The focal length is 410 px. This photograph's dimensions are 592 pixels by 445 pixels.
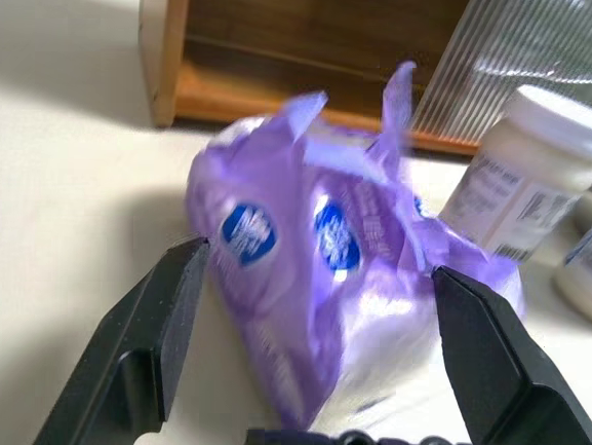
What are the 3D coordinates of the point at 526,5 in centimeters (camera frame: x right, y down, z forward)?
(14.8, -14.0, 26.0)

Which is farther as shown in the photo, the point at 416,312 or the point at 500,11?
the point at 500,11

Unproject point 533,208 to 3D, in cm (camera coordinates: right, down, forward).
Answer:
(11.1, -0.7, 18.8)

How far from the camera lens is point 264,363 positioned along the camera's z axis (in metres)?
0.124

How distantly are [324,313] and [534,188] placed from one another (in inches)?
5.21

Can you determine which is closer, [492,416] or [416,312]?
[492,416]

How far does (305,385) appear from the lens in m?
0.109

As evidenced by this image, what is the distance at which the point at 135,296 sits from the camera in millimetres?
79

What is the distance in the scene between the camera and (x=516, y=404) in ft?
0.234

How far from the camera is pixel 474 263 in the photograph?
0.441 feet

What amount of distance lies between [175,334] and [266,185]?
2.94 inches

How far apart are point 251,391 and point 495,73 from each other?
271 mm

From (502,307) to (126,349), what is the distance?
2.99 inches

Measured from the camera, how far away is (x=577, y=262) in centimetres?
24.0

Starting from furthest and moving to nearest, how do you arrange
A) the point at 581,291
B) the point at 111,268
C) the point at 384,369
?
the point at 581,291 → the point at 111,268 → the point at 384,369

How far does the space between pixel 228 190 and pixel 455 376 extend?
97 mm

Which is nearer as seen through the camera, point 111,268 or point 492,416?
point 492,416

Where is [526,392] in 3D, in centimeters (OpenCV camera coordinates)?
(4.1, 3.0, 6.9)

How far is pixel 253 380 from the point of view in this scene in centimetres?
13.9

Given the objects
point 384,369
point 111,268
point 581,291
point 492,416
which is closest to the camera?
point 492,416

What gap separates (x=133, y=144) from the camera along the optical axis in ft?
0.764

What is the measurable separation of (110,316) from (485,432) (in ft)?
0.253

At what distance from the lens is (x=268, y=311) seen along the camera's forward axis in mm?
124
